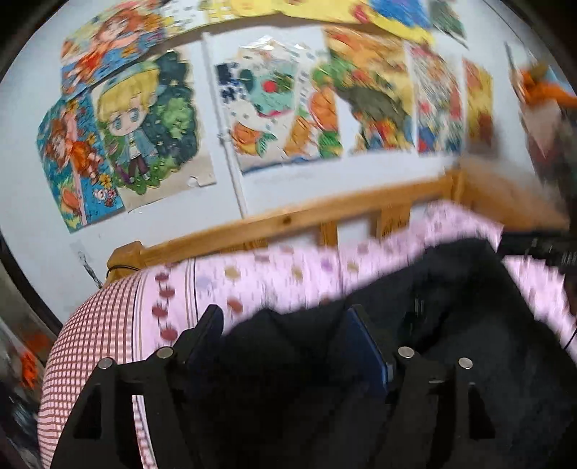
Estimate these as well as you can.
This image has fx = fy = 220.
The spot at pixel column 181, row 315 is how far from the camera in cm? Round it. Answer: 22 cm.
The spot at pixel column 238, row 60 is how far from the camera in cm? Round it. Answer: 34 cm.
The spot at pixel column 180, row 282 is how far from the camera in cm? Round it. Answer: 24 cm.
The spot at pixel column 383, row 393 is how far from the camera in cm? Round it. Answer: 6 cm.
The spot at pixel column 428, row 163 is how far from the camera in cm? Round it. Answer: 60 cm.
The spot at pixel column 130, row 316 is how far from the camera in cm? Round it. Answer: 19 cm.
